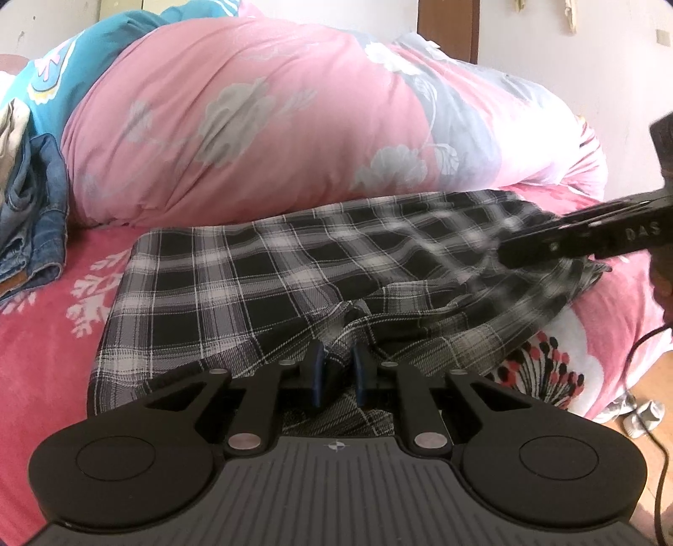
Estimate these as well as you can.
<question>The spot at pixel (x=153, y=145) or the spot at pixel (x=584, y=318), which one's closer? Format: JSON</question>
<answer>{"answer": "spot at pixel (x=584, y=318)"}</answer>
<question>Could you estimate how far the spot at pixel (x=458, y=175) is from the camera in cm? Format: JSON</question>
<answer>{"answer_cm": 43}</answer>
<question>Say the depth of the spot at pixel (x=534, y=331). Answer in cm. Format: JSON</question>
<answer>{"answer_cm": 19}</answer>
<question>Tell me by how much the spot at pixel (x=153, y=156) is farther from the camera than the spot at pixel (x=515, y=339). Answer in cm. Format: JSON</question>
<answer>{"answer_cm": 10}</answer>
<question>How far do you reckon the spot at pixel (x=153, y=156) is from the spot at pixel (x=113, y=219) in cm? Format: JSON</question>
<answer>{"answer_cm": 12}</answer>
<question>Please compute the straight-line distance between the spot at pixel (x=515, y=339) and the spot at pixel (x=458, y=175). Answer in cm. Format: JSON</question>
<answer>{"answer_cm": 33}</answer>
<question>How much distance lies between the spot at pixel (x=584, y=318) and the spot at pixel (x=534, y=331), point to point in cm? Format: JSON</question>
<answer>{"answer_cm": 9}</answer>
